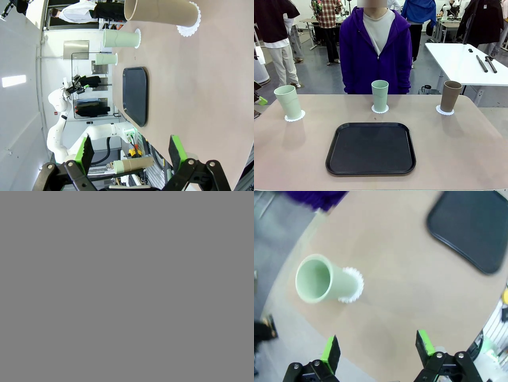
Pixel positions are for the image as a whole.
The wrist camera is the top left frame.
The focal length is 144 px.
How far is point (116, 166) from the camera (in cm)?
80.8
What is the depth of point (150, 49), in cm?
52.4
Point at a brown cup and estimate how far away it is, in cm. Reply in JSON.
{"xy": [162, 12], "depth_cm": 24.4}
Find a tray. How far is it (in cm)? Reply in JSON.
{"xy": [135, 96], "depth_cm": 70.3}
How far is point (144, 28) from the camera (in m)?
0.556
